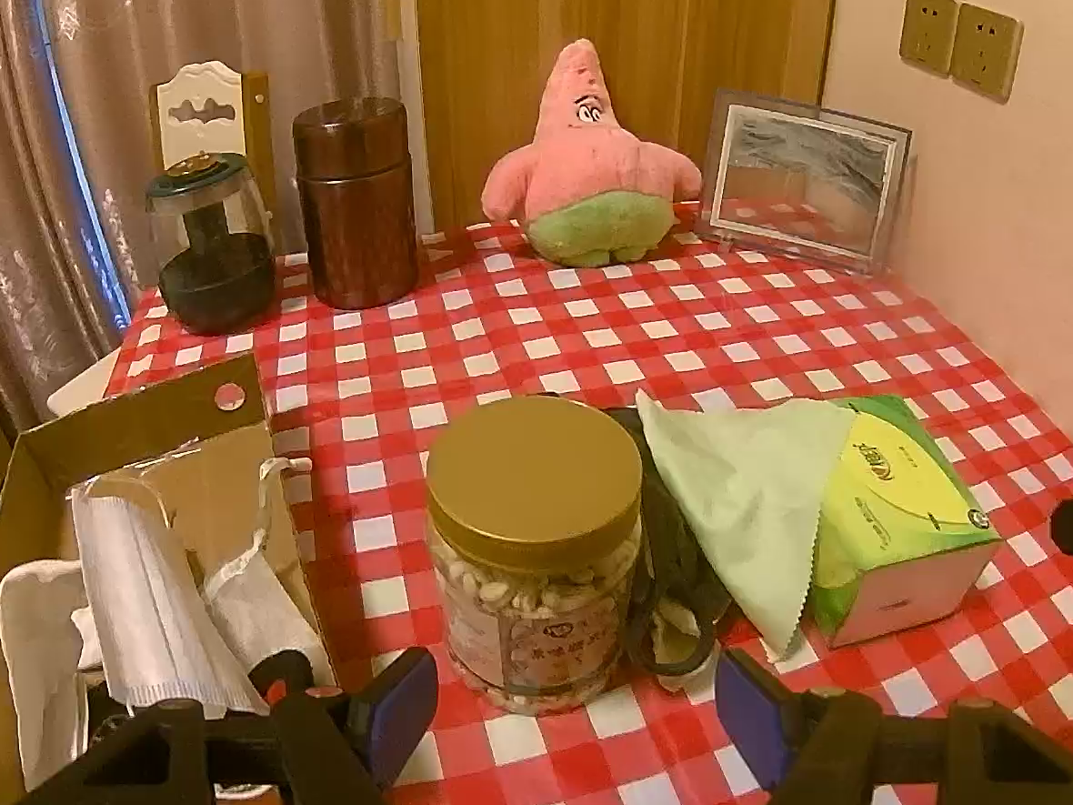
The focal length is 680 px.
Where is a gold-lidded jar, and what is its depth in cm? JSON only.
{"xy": [533, 484], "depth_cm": 27.9}
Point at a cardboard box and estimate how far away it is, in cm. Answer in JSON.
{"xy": [215, 439], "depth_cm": 48.4}
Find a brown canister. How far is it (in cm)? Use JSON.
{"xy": [351, 147], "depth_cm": 52.0}
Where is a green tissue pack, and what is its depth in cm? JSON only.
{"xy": [907, 538], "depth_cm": 31.9}
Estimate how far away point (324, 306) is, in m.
0.629
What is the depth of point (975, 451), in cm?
48.9
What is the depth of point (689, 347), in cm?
57.9
